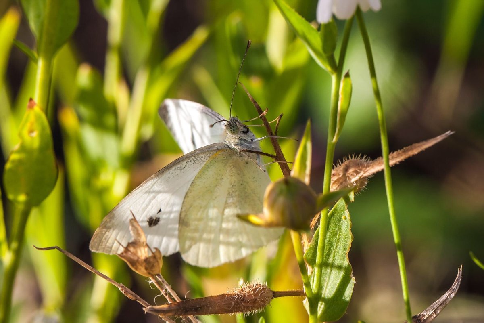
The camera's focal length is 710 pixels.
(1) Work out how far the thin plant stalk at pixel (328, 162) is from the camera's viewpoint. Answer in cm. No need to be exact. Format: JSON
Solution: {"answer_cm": 10}
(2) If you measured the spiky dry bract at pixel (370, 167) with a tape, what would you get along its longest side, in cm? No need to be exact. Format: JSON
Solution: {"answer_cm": 2}
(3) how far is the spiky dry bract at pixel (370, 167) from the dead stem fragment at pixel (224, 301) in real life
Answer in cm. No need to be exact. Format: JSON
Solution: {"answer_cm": 3}
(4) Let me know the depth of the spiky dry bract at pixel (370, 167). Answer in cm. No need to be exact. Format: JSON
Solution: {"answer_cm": 11}
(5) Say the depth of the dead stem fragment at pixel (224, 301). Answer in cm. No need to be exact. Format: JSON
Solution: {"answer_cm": 10}
